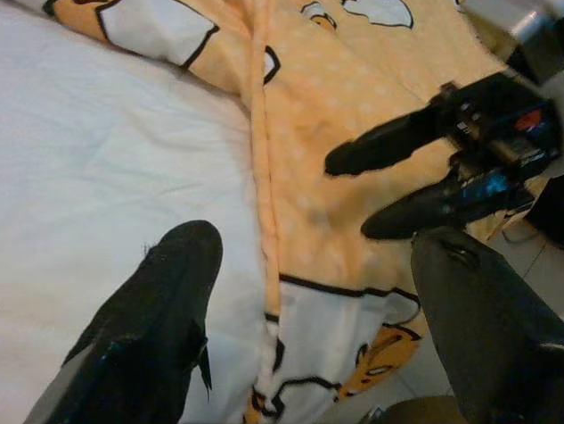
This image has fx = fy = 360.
Work out whether the surface at column 375, row 16 or the surface at column 220, row 303 is the more distant one.
surface at column 375, row 16
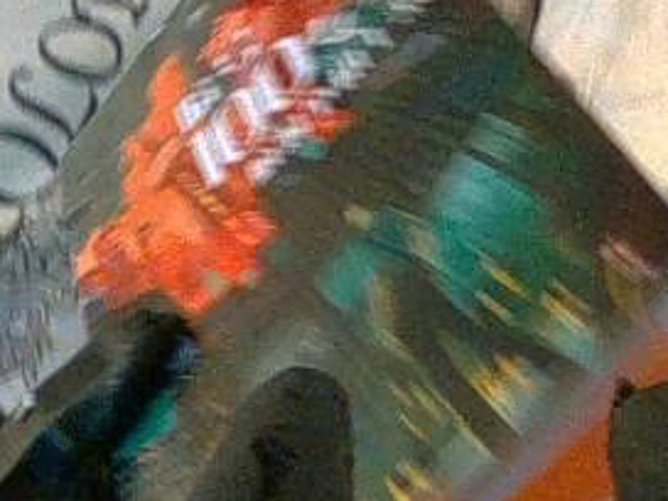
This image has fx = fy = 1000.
Work out whether the surface at column 182, row 165 or the surface at column 440, row 249 is the more distant one.
surface at column 182, row 165
